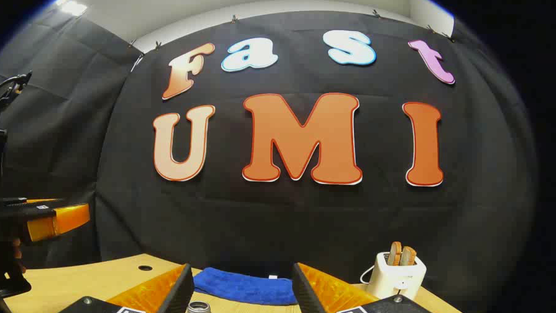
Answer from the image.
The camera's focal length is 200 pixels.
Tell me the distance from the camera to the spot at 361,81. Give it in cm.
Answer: Roughly 64.2 cm.
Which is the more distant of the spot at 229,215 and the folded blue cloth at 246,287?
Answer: I'd go with the spot at 229,215.
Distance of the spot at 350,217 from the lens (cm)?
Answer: Around 54.4 cm.
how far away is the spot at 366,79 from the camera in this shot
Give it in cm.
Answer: Somewhere near 64.1 cm.
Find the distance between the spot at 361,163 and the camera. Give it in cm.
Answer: I'd estimate 56.6 cm.
